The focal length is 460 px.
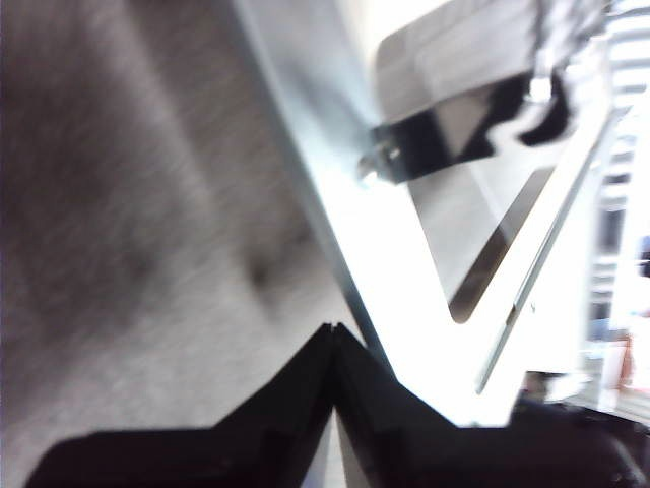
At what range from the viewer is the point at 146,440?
0.056 m

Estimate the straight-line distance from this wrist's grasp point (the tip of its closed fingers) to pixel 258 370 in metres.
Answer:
0.055

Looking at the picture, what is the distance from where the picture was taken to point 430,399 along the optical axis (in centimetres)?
14.2

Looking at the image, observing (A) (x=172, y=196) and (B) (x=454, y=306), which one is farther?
(B) (x=454, y=306)

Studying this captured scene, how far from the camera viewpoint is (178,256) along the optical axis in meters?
0.134

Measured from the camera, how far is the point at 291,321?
18.0cm

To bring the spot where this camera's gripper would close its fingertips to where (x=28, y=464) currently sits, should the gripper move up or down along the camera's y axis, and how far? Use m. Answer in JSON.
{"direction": "down", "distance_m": 0.022}

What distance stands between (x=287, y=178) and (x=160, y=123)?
0.053m

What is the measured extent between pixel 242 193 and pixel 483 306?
0.100 metres

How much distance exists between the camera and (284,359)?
179 millimetres

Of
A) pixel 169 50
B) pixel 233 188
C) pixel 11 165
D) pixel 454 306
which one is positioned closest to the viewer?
pixel 11 165

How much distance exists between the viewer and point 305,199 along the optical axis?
11.6cm

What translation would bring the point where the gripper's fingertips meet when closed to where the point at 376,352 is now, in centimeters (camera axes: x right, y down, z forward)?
(1.1, 0.0, 0.6)

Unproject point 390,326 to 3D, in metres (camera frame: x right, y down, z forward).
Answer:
(0.016, 0.023, 0.130)

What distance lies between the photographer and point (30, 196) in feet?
0.329

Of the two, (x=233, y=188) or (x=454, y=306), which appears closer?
(x=233, y=188)

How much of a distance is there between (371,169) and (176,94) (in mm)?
56

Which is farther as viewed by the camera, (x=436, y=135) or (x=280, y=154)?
(x=436, y=135)

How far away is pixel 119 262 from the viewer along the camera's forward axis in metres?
0.119

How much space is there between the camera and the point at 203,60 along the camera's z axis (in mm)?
130

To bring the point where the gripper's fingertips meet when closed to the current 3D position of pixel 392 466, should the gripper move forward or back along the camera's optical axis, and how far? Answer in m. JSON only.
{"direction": "back", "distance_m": 0.063}

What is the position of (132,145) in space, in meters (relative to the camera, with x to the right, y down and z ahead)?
(-0.051, -0.025, 0.117)

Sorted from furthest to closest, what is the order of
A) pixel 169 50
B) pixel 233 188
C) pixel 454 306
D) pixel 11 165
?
pixel 454 306 > pixel 233 188 > pixel 169 50 > pixel 11 165

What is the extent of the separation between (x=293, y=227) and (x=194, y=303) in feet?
0.161

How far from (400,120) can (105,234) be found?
3.38 inches

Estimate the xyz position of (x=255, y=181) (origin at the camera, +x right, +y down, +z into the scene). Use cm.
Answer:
(-2.6, -2.1, 15.4)
